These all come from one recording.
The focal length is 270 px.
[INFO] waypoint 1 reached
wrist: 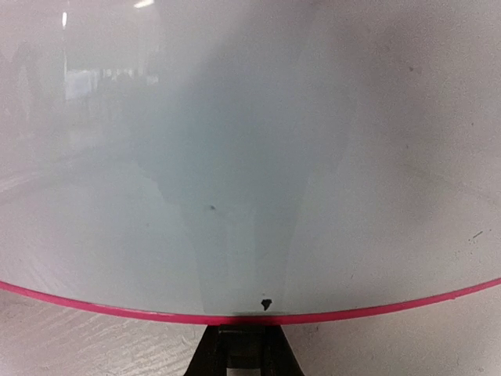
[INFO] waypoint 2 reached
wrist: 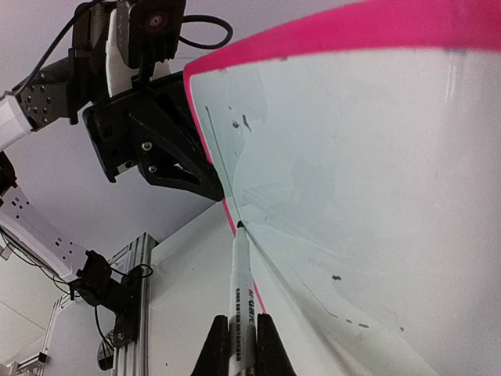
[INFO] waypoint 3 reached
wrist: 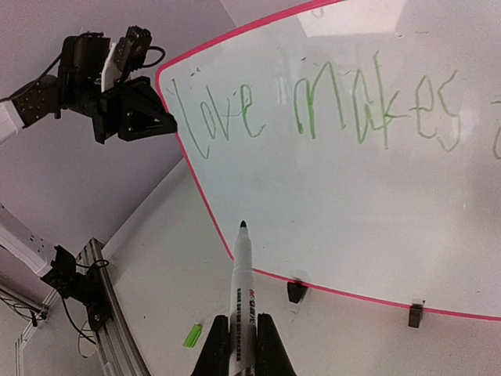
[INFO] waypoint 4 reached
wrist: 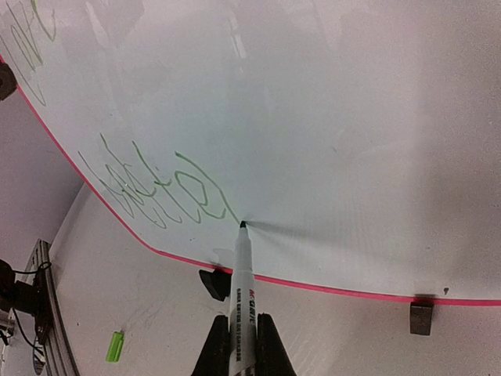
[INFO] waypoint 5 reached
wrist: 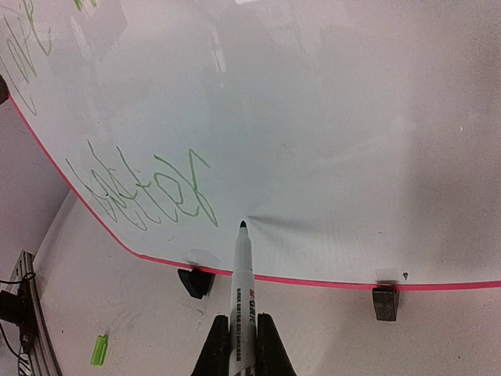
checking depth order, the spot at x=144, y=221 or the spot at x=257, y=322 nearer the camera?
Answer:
The spot at x=257, y=322.
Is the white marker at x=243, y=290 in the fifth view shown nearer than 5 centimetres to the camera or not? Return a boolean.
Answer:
False
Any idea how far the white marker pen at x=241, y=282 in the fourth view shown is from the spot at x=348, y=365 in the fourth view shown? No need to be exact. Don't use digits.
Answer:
Eleven centimetres.
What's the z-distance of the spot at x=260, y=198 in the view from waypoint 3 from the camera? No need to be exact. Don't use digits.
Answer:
Twenty-nine centimetres.
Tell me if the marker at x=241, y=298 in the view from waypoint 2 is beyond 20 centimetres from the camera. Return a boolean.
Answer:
False
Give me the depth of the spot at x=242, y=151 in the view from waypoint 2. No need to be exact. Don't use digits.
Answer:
Nine centimetres.
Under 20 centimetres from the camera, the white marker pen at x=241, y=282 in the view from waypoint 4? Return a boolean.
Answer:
True
